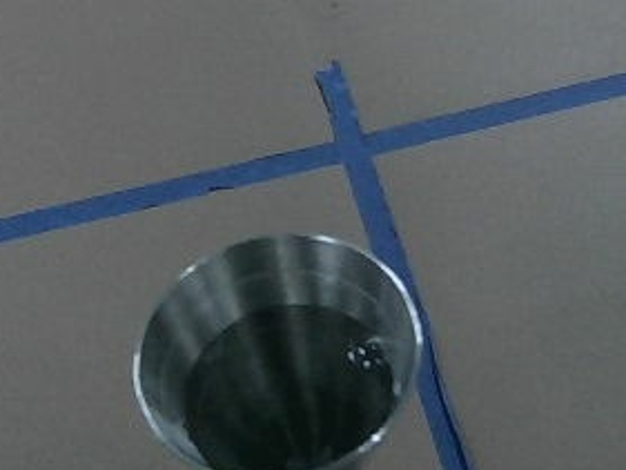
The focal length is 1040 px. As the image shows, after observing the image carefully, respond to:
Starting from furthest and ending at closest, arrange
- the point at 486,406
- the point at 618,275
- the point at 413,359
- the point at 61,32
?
1. the point at 61,32
2. the point at 618,275
3. the point at 486,406
4. the point at 413,359

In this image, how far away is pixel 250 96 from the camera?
369 millimetres

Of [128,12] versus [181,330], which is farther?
[128,12]

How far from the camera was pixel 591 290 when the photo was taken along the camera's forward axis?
12.15 inches

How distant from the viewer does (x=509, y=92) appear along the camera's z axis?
35.9 centimetres

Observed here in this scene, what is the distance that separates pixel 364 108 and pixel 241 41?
0.188ft

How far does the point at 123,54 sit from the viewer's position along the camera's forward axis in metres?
0.387

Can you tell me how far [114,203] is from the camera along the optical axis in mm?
346

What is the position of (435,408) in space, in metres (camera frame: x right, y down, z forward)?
(0.035, 0.049, 0.291)

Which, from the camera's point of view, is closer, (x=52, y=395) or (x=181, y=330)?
(x=181, y=330)

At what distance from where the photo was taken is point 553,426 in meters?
0.284

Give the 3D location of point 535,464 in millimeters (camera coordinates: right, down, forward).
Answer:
(61, 63, 278)

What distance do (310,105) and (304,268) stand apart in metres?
0.182

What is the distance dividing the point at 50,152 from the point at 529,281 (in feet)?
0.553

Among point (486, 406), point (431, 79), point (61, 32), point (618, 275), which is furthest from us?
point (61, 32)

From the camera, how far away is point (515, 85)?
360 mm

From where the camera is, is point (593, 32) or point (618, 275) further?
point (593, 32)

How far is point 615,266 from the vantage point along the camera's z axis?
31.3 centimetres

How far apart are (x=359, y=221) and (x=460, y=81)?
0.230 ft

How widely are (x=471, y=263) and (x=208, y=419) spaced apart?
14.7 cm

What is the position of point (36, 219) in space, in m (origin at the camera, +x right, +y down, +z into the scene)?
(-0.089, -0.005, 0.346)

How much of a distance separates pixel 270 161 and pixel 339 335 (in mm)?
165

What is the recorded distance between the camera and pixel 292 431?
200 millimetres
